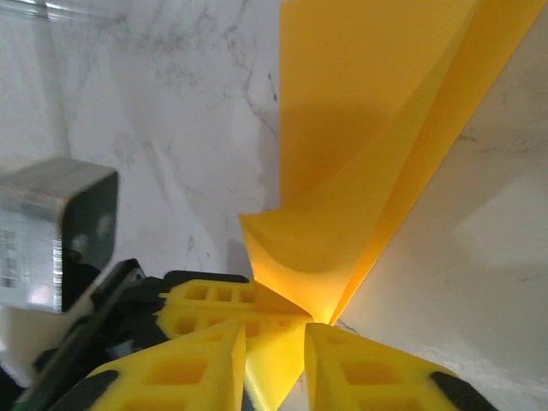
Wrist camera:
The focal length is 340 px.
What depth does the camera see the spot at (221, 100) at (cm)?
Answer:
18.2 centimeters
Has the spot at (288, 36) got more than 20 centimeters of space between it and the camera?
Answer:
nope
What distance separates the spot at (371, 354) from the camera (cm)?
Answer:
7.1 centimeters
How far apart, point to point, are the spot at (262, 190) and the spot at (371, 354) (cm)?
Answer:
10.5 centimeters
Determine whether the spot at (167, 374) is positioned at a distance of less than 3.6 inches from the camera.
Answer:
yep
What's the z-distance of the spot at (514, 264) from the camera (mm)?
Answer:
85 millimeters
